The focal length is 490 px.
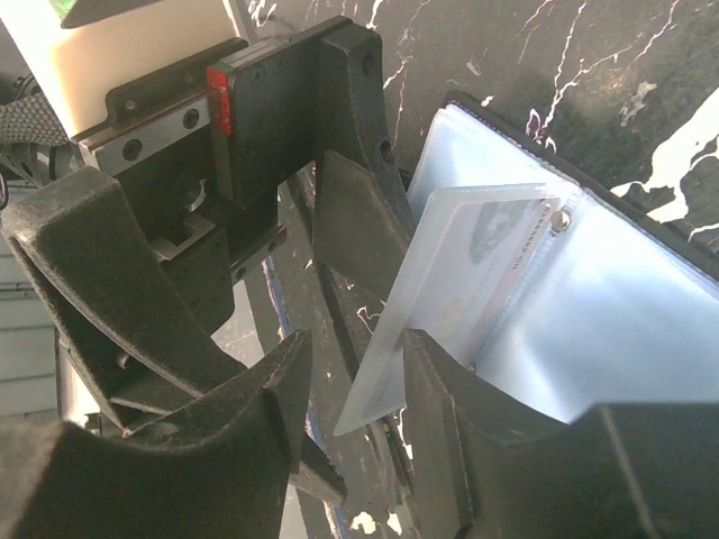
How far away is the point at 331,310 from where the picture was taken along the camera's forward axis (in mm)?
315

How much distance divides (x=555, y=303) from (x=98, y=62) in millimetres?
146

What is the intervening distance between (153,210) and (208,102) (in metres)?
0.037

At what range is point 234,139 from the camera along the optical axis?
149 millimetres

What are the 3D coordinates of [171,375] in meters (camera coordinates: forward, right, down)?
(0.124, -0.048, 0.027)

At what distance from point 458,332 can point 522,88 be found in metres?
0.091

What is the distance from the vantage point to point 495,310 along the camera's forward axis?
0.574 feet

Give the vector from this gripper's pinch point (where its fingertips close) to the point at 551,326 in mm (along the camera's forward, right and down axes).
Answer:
(10, 64, -2)

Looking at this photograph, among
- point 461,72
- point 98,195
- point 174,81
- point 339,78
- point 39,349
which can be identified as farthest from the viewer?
point 39,349

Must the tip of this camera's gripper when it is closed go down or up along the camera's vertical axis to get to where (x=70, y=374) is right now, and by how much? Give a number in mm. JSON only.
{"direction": "down", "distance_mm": 435}

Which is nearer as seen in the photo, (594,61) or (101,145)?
(101,145)

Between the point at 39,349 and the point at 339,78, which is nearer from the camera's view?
the point at 339,78

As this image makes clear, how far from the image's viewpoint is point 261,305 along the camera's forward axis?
0.411m

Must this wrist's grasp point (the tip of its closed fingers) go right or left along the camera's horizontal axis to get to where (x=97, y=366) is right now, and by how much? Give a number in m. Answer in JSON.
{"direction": "left", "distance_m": 0.072}

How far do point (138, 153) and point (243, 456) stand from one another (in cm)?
9.2

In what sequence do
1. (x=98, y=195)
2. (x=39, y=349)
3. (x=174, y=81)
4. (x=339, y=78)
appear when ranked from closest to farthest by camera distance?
(x=98, y=195) → (x=174, y=81) → (x=339, y=78) → (x=39, y=349)

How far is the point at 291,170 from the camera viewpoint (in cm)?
18.2

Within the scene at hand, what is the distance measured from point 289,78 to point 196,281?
74 mm

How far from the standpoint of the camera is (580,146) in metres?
0.157

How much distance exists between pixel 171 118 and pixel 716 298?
0.484 ft

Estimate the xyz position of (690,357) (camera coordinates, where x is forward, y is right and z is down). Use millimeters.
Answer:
(124, 85, 23)

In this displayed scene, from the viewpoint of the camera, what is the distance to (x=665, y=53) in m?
0.134

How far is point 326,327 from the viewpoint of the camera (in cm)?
32.1

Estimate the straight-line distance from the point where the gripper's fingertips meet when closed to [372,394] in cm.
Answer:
2.5

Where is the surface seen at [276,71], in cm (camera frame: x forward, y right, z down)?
(14.8, -2.5, -6.0)

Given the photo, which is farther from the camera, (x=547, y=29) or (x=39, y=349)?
(x=39, y=349)

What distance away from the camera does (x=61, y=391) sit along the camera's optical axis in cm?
204.2
